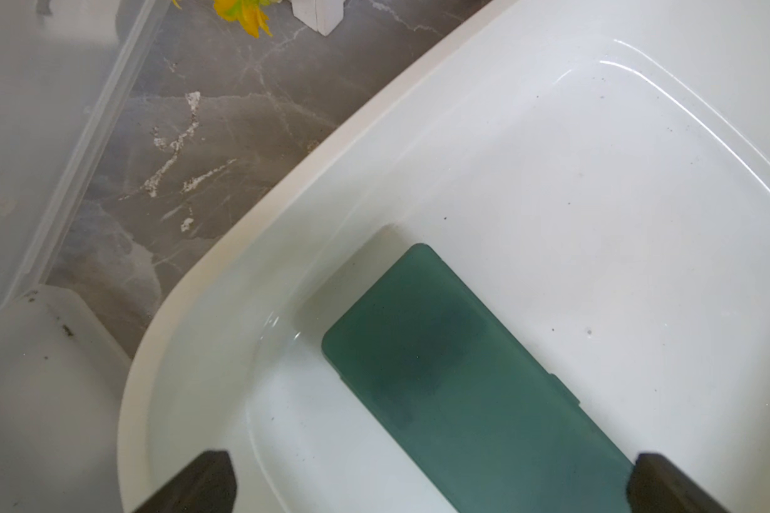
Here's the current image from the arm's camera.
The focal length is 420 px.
Query: Where does the green case at pixel [489, 423] sit laterally compared with the fingertips, in inches? Reply in plain English.
Result: Roughly 1.2 inches right.
Query: Would moving the gripper 1.2 inches in its pointing direction leave it still before the green case at pixel [489, 423]? Answer yes or no.
Result: Yes.
